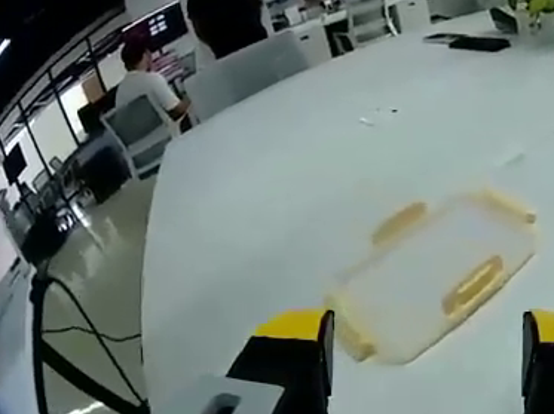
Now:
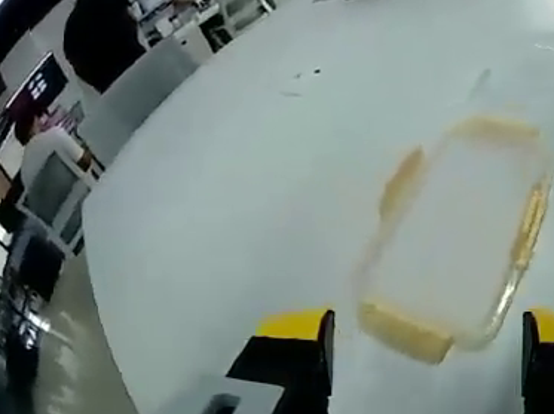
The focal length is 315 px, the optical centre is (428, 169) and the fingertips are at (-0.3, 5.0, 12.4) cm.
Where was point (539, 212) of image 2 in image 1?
[494, 283]
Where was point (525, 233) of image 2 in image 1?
[461, 295]
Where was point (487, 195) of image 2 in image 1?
[463, 256]
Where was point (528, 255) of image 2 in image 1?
[464, 313]
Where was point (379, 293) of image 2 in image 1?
[350, 299]
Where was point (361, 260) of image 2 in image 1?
[349, 272]
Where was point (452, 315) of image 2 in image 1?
[393, 335]
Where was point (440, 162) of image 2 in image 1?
[441, 219]
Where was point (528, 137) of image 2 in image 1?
[522, 220]
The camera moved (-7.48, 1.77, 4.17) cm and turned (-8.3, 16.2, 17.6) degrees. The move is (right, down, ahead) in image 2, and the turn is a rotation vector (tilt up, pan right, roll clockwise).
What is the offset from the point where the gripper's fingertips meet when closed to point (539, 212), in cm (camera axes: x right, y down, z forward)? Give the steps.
In image 1: (494, 283)
Lens distortion: small
With the camera's turn undone = (494, 283) rotated by (8.3, -16.2, -17.6) degrees = (427, 221)
Shift in x = 427 - 539 = -112 px
Pixels from centre = 427 - 428 = -1 px
Depth = (focal length * move right - pixels from centre * move ahead) / shift = (315 * (-7.48) - (-1) * 4.17) / (-112) = (-2356.2 - (-4.17)) / (-112) = -2352.03 / (-112) = 21.0 cm
Right of the camera ≈ 7.8 cm
Down from the camera ≈ 3.1 cm
From the fingertips = (right, down, depth) - fingertips = (7.8, 3.1, 21.0) - (-0.3, 5.0, 12.4) = (8.1, -1.9, 8.6) cm
Between the fingers? no
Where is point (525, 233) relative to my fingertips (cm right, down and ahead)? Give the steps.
In image 1: (461, 295)
Lens distortion: small
With the camera's turn undone = (461, 295) rotated by (8.3, -16.2, -17.6) degrees = (401, 243)
Shift in x = 401 - 525 = -124 px
Pixels from centre = 401 - 428 = -27 px
Depth = (focal length * move right - pixels from centre * move ahead) / shift = (315 * (-7.48) - (-27) * 4.17) / (-124) = (-2356.2 - (-112.59)) / (-124) = -2243.61 / (-124) = 18.1 cm
Right of the camera ≈ 5.8 cm
Down from the camera ≈ 3.9 cm
From the fingertips = (right, down, depth) - fingertips = (5.8, 3.9, 18.1) - (-0.3, 5.0, 12.4) = (6.1, -1.1, 5.7) cm
Between the fingers? no
